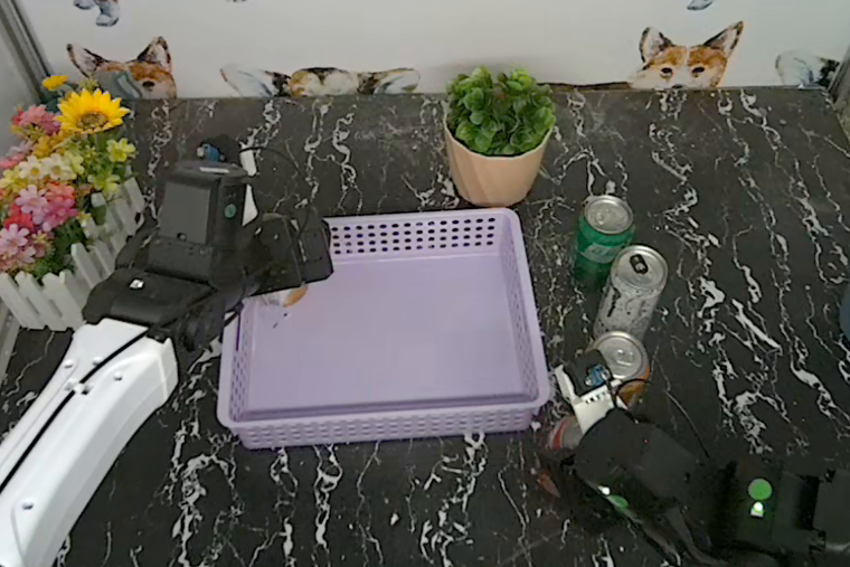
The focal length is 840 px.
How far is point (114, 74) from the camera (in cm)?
122.5
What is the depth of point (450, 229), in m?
1.021
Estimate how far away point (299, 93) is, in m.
1.275
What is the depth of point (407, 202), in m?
1.119
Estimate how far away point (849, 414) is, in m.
0.926
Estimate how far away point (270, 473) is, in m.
0.887
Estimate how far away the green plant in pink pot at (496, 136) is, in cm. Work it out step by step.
Endpoints: (444, 136), (548, 136)
Actual span ≈ 12.8 cm
Span in the image = 548 - 444 = 104 px
Distance from the camera = focal length * actual span / span in the image = 840 * 12.8 / 104 = 103.4 cm
